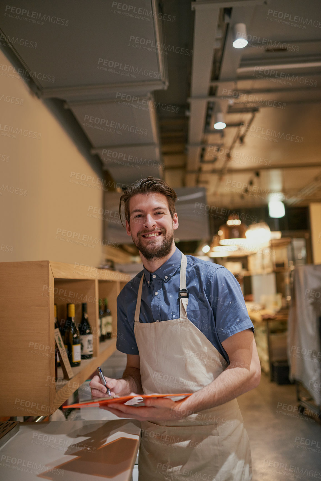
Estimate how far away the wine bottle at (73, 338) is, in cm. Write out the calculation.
Endpoints: (68, 303), (76, 366)
Real span ≈ 37.6 cm
Span in pixels = √((76 - 68)² + (366 - 303)²) = 64 px
Focal length ≈ 350 px
Distance from the camera = focal length × real span / span in pixels = 350 × 37.6 / 64 = 205.6 cm
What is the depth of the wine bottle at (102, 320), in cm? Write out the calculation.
Endpoints: (101, 298), (102, 341)
Real span ≈ 34.1 cm
Span in pixels = √((102 - 101)² + (341 - 298)²) = 43 px
Distance from the camera = focal length × real span / span in pixels = 350 × 34.1 / 43 = 277.6 cm
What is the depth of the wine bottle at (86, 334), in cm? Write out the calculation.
Endpoints: (82, 302), (88, 359)
Real span ≈ 34.0 cm
Span in pixels = √((88 - 82)² + (359 - 302)²) = 57 px
Distance from the camera = focal length × real span / span in pixels = 350 × 34.0 / 57 = 208.8 cm
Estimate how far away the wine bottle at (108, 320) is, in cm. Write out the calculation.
Endpoints: (107, 299), (108, 338)
Real span ≈ 34.2 cm
Span in pixels = √((108 - 107)² + (338 - 299)²) = 39 px
Distance from the camera = focal length × real span / span in pixels = 350 × 34.2 / 39 = 306.9 cm
